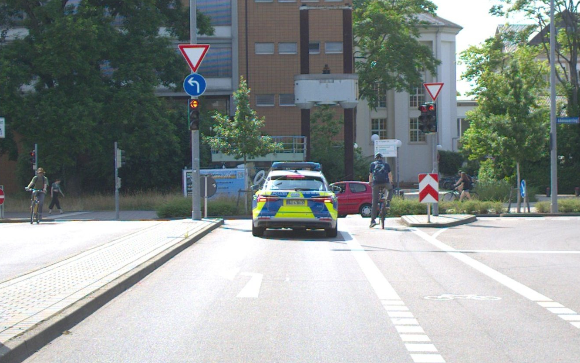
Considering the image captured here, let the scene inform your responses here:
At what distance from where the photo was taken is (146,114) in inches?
3068

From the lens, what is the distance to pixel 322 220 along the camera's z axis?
3172 centimetres

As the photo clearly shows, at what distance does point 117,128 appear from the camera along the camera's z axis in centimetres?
7795

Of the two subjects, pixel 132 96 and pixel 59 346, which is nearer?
pixel 59 346

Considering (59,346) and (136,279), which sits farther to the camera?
(136,279)

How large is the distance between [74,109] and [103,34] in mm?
4117

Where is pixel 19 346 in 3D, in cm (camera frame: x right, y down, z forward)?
(-210, 127, 1159)

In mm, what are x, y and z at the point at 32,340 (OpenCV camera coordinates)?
(-2068, 1269, 11980)

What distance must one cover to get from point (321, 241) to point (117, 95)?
50.1 metres

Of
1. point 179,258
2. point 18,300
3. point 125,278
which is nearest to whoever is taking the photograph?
point 18,300

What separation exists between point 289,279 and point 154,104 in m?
58.0

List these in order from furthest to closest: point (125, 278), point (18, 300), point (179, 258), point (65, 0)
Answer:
point (65, 0) → point (179, 258) → point (125, 278) → point (18, 300)

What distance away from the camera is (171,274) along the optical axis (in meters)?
20.7

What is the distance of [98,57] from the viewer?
76.9 meters

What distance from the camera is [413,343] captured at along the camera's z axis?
1334cm

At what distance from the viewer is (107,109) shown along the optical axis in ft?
252

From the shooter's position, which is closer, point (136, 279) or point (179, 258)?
point (136, 279)

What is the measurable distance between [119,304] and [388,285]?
14.7ft

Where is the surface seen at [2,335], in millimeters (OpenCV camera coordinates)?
(-2365, 1256, 12274)

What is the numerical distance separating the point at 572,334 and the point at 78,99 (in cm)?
6498

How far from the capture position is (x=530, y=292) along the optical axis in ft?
60.9

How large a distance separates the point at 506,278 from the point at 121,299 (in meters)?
6.63

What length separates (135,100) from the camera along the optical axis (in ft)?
256
